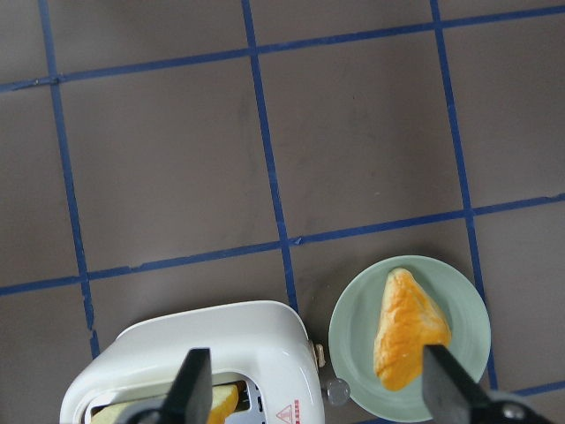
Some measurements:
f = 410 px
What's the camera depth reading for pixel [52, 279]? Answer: Approximately 0.489 m.
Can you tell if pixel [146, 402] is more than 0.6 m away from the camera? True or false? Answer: False.
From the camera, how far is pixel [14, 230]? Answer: Approximately 0.486 m.
